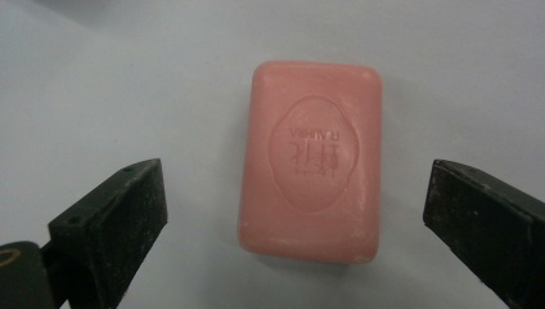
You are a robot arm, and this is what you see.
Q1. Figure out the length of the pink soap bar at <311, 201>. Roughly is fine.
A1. About 7 cm

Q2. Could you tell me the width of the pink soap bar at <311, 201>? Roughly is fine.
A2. About 5 cm

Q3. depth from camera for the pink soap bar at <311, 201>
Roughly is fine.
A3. About 10 cm

